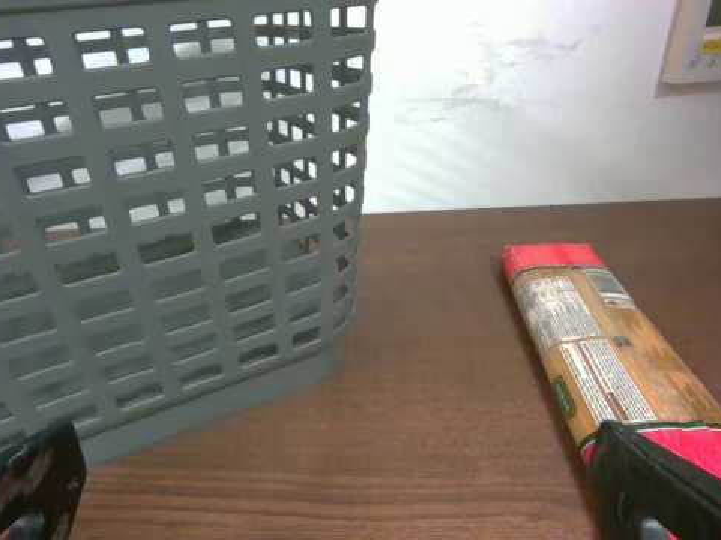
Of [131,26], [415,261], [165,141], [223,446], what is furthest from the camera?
[415,261]

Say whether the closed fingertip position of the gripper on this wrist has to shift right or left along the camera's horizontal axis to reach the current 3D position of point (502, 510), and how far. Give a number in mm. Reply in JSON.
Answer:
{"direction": "right", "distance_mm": 80}

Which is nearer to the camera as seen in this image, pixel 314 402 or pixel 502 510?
pixel 502 510

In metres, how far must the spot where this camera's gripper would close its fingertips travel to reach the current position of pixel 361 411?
0.243

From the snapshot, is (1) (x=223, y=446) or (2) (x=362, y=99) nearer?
(2) (x=362, y=99)

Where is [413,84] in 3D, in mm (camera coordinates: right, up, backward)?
(60, 209, -549)

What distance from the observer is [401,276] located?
48.4 cm

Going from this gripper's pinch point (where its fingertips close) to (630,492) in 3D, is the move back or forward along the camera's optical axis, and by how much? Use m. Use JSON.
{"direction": "back", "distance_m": 0.018}

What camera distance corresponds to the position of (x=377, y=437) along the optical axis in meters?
0.311

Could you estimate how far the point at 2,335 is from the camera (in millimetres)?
222

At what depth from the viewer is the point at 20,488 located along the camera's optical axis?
7.1 cm

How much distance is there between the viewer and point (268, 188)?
0.247m

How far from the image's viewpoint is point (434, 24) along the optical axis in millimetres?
519

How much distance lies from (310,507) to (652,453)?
0.230m

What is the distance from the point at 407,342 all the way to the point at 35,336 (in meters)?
0.257

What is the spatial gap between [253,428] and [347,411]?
0.209 ft

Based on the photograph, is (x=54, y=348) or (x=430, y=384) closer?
(x=54, y=348)

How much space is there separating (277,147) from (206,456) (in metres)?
0.196

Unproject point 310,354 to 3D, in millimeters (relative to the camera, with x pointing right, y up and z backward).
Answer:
(-35, -58, -336)

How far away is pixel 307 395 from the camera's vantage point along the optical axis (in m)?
0.345

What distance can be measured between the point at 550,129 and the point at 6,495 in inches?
23.97

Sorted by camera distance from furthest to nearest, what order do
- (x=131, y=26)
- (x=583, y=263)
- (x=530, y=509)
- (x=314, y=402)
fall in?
1. (x=583, y=263)
2. (x=314, y=402)
3. (x=530, y=509)
4. (x=131, y=26)

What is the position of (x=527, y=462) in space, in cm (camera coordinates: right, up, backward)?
(9.8, -11.4, -29.0)

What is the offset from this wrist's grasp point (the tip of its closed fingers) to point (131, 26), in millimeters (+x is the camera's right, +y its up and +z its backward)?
(-83, 127, -84)

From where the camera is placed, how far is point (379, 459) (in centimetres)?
29.6

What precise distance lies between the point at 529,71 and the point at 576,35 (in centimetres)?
5.6

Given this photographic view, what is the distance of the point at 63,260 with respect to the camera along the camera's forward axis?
214 mm
